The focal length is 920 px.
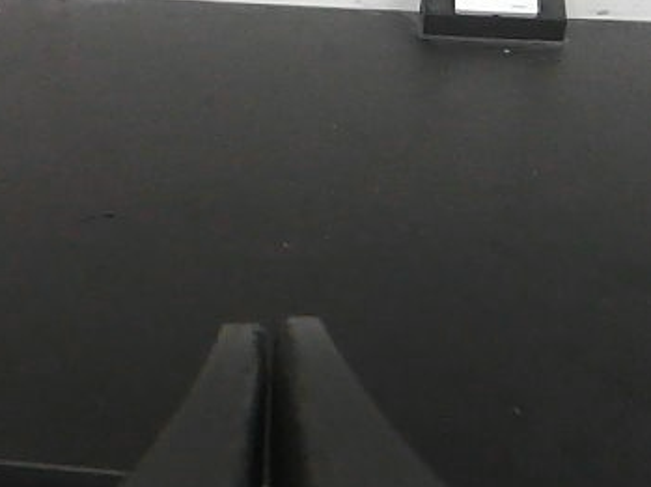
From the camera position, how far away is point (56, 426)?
1.449 feet

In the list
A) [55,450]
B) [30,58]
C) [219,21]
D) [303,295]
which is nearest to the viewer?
[55,450]

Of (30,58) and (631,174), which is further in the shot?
(30,58)

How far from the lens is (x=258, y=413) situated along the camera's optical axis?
95mm

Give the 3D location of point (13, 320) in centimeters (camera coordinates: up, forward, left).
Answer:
(-4.3, 51.0, 17.3)

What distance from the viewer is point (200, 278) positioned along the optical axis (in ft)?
1.810

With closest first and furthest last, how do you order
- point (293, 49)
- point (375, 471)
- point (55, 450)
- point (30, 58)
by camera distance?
1. point (375, 471)
2. point (55, 450)
3. point (30, 58)
4. point (293, 49)

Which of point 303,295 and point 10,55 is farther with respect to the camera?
point 10,55

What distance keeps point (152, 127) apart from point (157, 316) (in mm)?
260

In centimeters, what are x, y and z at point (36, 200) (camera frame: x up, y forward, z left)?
(2.9, 62.4, 19.9)

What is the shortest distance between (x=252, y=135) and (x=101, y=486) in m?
0.367

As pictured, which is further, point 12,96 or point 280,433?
point 12,96

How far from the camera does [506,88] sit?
84.4cm

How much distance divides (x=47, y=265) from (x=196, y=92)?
0.295m

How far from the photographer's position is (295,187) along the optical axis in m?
0.657

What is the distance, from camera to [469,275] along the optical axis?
569 millimetres

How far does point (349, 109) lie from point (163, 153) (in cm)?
17.7

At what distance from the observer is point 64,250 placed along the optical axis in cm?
57.1

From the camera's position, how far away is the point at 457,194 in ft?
2.162

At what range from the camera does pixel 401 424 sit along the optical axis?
455 mm

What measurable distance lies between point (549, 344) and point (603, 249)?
11.7cm

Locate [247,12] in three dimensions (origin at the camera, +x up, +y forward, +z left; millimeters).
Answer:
(262, 1018, 88)

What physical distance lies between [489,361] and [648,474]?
95mm
